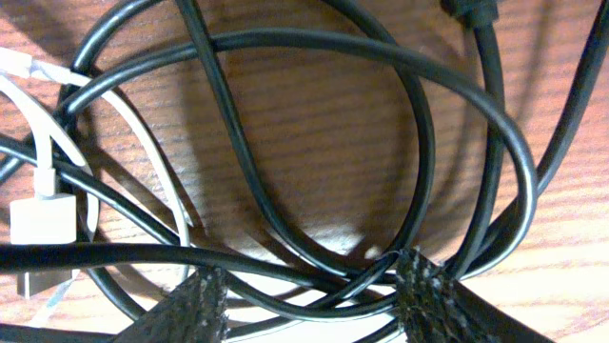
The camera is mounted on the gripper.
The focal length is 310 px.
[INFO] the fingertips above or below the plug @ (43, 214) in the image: below
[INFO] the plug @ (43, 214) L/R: left
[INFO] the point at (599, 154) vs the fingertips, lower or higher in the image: higher
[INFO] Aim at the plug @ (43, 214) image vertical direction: up
